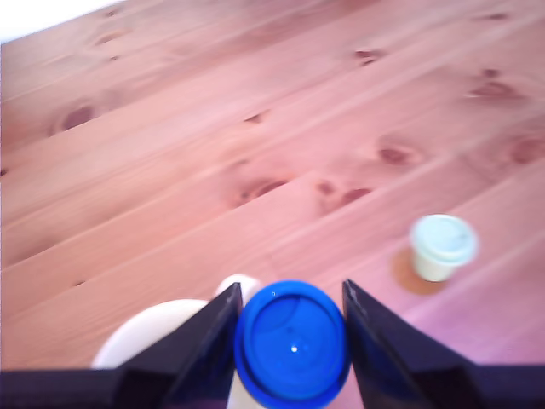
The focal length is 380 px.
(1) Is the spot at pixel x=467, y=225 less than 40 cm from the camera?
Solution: yes
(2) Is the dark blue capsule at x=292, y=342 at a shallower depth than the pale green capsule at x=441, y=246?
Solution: yes
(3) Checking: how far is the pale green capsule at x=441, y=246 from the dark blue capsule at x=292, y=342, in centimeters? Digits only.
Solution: 16.0
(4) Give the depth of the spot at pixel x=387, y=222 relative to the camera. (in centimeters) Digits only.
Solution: 29.8
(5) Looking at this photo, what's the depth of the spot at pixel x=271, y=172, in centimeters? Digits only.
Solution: 34.0
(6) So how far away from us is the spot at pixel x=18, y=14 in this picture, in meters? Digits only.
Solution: 0.505
